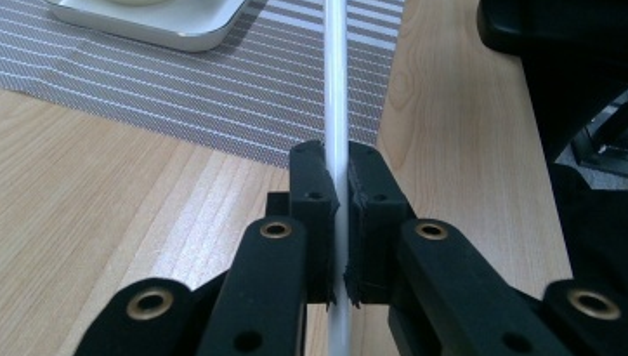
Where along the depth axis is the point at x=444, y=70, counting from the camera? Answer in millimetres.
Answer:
approximately 304mm
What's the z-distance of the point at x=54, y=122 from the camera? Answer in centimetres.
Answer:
approximately 22.0cm
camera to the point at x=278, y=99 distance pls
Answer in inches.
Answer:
approximately 10.1in
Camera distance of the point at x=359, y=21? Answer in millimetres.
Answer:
approximately 333mm
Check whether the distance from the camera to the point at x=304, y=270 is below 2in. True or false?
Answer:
false
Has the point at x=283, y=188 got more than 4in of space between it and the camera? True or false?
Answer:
true
